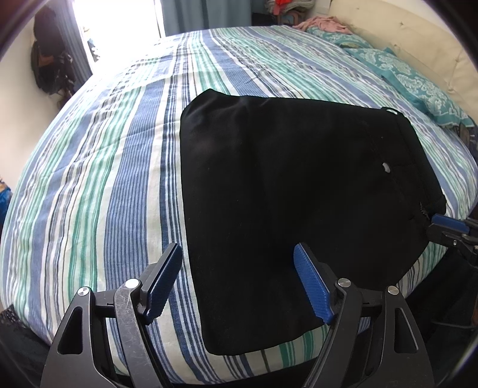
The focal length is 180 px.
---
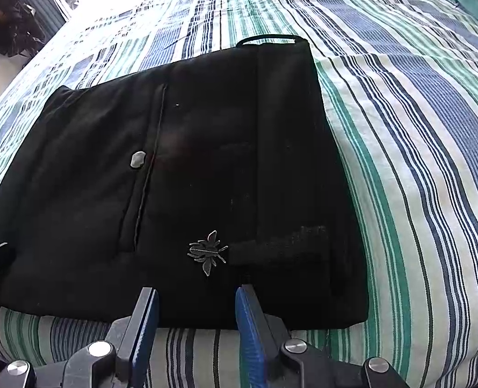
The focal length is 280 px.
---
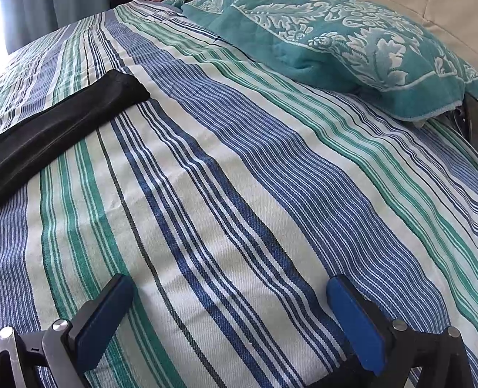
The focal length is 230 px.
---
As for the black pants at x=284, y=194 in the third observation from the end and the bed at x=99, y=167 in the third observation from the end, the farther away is the bed.
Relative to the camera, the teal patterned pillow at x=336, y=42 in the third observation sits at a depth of 18.0cm.
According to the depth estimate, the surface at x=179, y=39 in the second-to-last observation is 41.2cm from the camera.
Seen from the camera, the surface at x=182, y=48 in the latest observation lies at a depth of 28.9cm.
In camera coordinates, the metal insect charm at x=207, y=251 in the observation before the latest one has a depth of 12.3cm.
